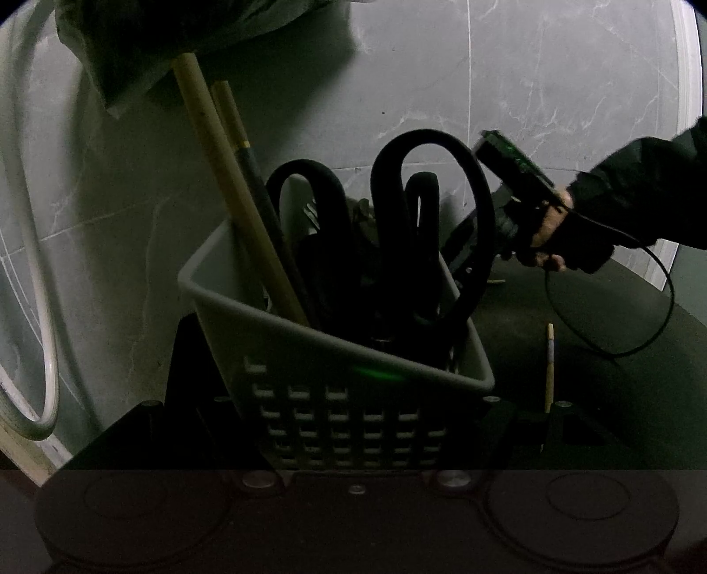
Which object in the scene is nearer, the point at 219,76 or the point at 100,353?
the point at 219,76

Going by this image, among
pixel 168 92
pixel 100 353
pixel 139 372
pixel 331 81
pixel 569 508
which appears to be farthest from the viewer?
pixel 139 372

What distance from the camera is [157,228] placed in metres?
0.311

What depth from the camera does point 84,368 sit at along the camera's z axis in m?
0.355

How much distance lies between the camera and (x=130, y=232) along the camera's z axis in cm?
30.0

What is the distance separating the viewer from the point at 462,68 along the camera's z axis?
31.5cm

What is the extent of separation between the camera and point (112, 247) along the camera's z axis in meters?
0.299

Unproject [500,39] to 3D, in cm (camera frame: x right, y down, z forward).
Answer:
(18.2, -34.9, 29.9)

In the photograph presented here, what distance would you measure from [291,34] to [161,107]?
15.0 cm

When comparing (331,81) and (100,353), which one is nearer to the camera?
(331,81)

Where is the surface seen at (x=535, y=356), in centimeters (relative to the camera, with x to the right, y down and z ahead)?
(17.3, 5.0, 29.7)

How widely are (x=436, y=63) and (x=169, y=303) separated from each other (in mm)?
434

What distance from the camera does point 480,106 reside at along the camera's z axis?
1.153ft

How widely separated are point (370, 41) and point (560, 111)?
32.4 cm

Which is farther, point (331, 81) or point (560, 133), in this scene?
point (560, 133)

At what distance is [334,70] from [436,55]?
12.6 cm

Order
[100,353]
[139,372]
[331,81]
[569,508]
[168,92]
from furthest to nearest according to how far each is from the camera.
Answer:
[139,372] → [100,353] → [331,81] → [168,92] → [569,508]

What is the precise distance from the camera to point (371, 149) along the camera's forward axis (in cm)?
34.6

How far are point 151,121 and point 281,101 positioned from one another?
13.9 cm

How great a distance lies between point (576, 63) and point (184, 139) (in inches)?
22.77

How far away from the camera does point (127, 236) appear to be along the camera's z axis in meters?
0.300

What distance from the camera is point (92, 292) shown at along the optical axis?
0.311m

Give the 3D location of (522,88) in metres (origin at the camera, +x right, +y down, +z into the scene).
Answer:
(0.224, -0.304, 0.349)
